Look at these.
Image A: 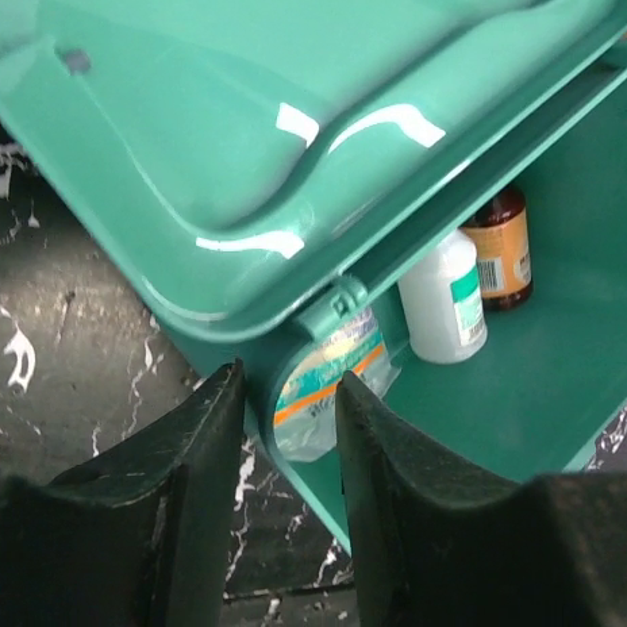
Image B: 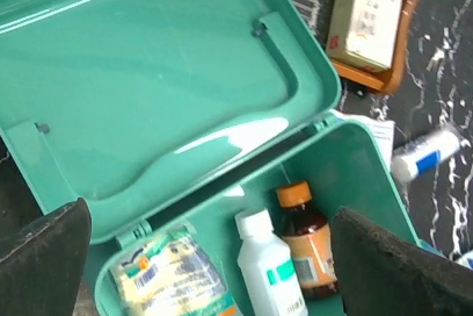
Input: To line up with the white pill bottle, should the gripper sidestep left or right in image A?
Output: right
